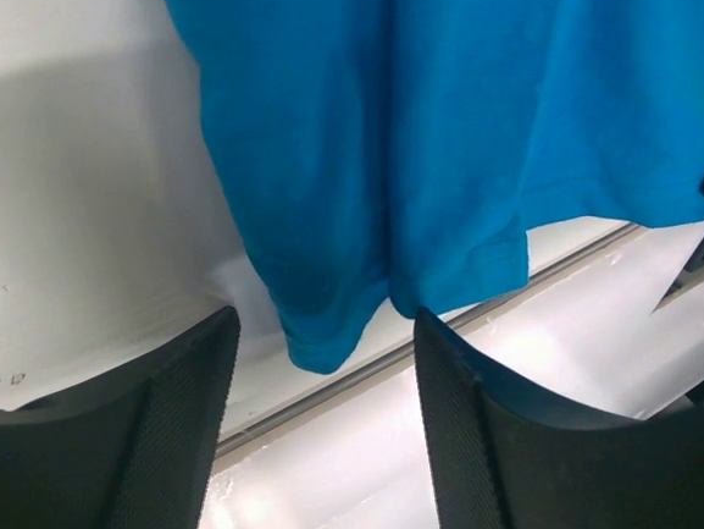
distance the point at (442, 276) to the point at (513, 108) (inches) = 2.0
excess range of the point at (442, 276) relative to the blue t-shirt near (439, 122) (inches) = 1.3
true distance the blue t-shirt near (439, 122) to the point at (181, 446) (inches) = 3.5
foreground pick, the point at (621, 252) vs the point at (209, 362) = point at (209, 362)
